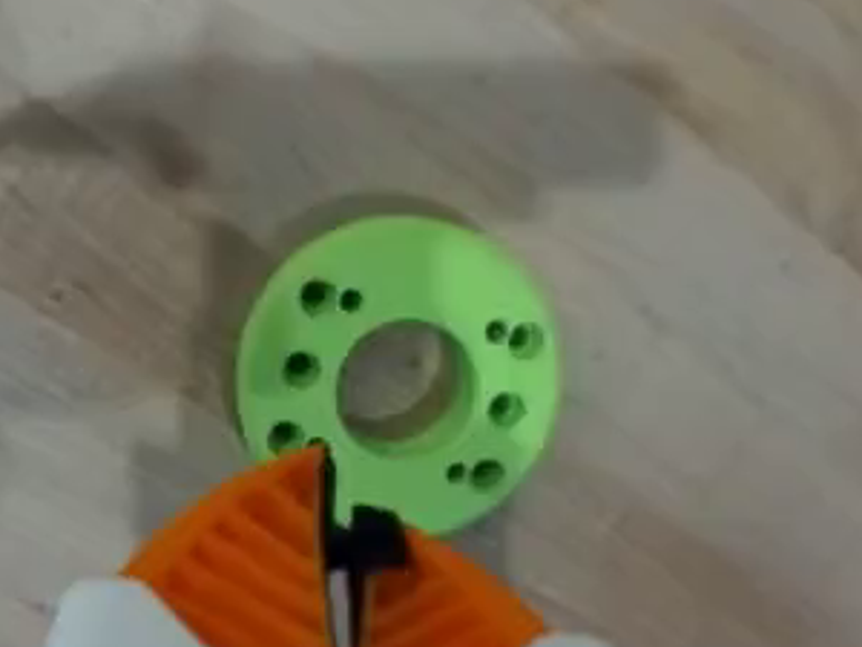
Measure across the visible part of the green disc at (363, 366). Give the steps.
Physical span ≈ 8.6 cm
Edges: (238, 354), (558, 387)
Span in the image = √((558 − 238)² + (387 − 354)²) = 322 px
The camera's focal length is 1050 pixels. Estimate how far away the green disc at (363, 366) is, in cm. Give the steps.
Depth = focal length × physical span ÷ span in the image = 1050 × 8.6 ÷ 322 = 28.0 cm
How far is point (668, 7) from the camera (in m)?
0.278
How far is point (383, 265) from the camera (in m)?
0.266
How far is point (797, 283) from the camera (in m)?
0.306
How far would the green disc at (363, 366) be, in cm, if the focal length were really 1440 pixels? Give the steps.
Depth = focal length × physical span ÷ span in the image = 1440 × 8.6 ÷ 322 = 38.5 cm
